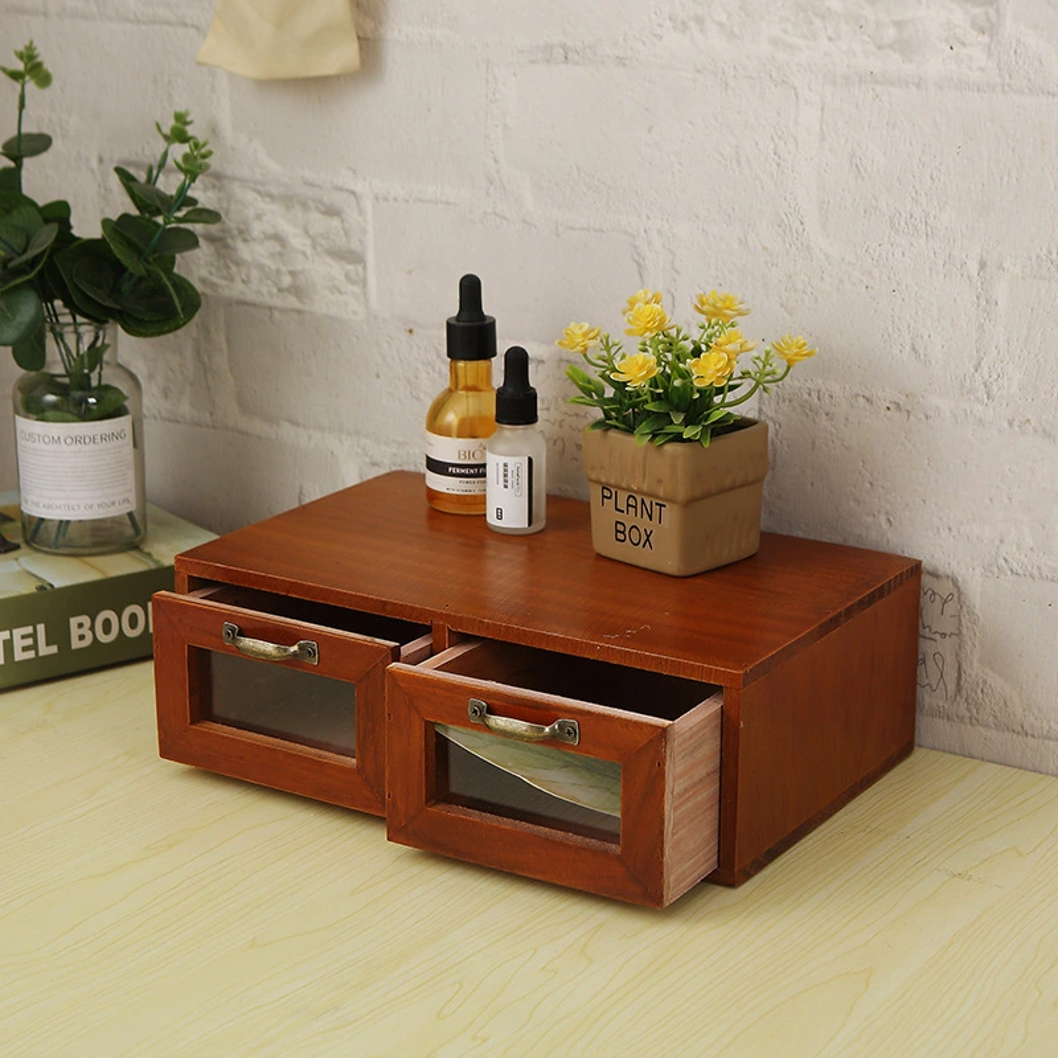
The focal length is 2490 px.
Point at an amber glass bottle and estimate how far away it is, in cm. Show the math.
Location: (463, 410)
Endpoints: (452, 513), (476, 278)
Apparent span = sqrt((476 - 452)**2 + (513 - 278)**2) = 236 px
True span ~ 10.8 cm
Depth = focal length * true span / apparent span = 2490 * 10.8 / 236 = 113.9 cm
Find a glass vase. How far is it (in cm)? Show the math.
Location: (80, 443)
Endpoints: (74, 316), (85, 552)
Apparent span = sqrt((85 - 74)**2 + (552 - 316)**2) = 236 px
True span ~ 11.4 cm
Depth = focal length * true span / apparent span = 2490 * 11.4 / 236 = 120.3 cm
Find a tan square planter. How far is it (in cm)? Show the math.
Location: (676, 499)
Endpoints: (591, 501), (761, 496)
Apparent span = sqrt((761 - 591)**2 + (501 - 496)**2) = 170 px
True span ~ 7.2 cm
Depth = focal length * true span / apparent span = 2490 * 7.2 / 170 = 105.5 cm
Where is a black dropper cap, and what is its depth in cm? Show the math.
Location: (471, 324)
Endpoints: (468, 274), (472, 359)
Apparent span = sqrt((472 - 468)**2 + (359 - 274)**2) = 85 px
True span ~ 3.8 cm
Depth = focal length * true span / apparent span = 2490 * 3.8 / 85 = 111.3 cm
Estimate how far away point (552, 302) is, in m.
1.172
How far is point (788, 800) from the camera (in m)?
1.010
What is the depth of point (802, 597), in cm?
103.4
